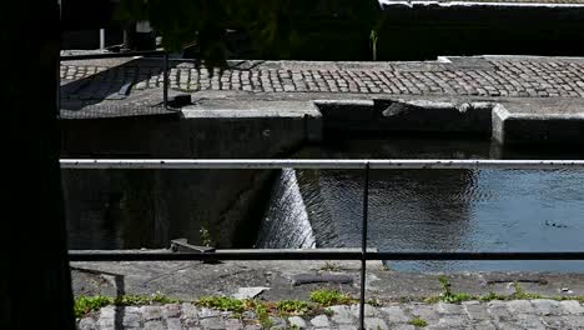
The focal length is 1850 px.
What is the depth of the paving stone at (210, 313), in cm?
934.1
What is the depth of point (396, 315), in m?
9.452
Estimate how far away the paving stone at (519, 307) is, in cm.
960.9
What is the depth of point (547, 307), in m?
9.632
